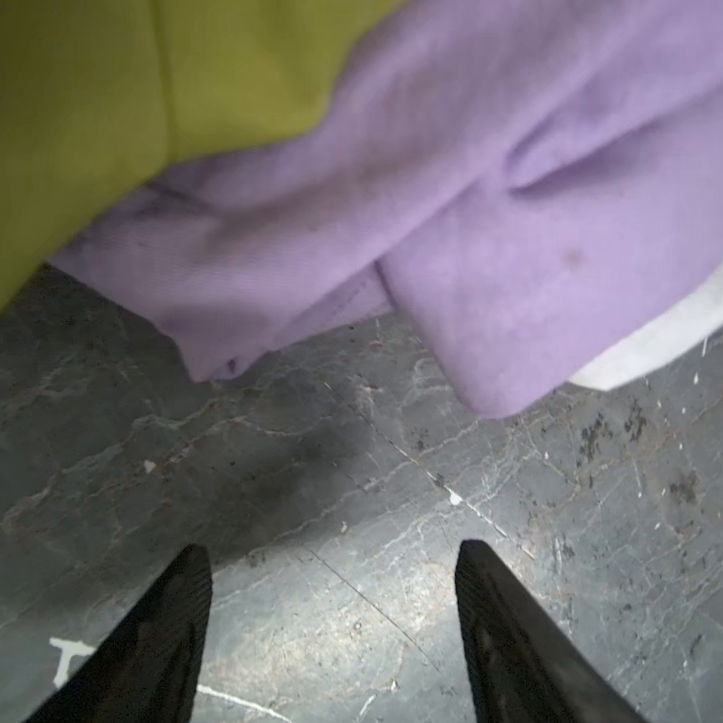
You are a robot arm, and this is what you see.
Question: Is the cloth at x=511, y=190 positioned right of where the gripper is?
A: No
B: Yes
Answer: B

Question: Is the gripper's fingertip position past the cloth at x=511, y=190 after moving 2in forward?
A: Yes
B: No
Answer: A

